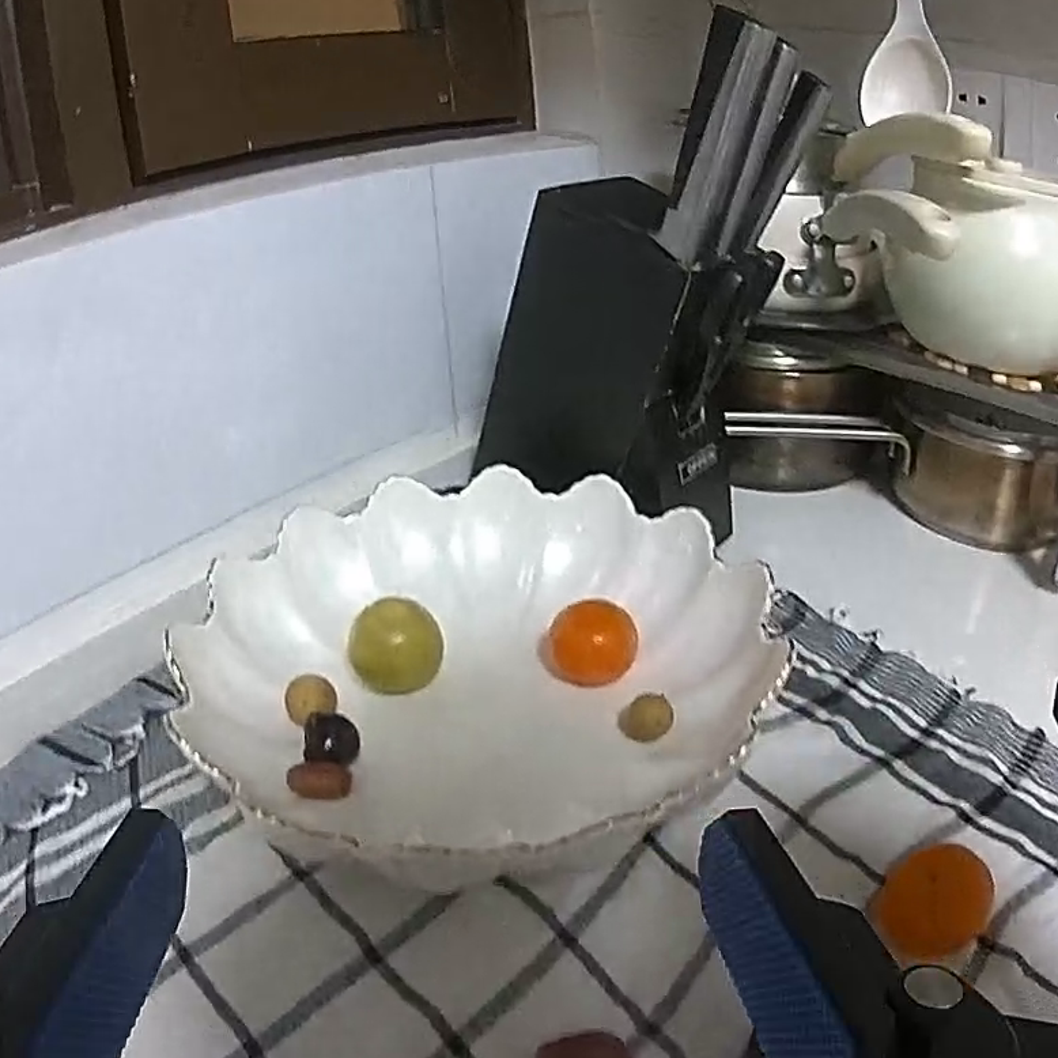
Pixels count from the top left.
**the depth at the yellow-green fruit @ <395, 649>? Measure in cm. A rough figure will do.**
41 cm

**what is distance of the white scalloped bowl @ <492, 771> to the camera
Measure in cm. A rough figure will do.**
38 cm

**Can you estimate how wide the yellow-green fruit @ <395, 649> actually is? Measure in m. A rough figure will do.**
0.05 m

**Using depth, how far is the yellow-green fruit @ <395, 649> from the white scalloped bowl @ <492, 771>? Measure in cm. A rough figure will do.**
8 cm

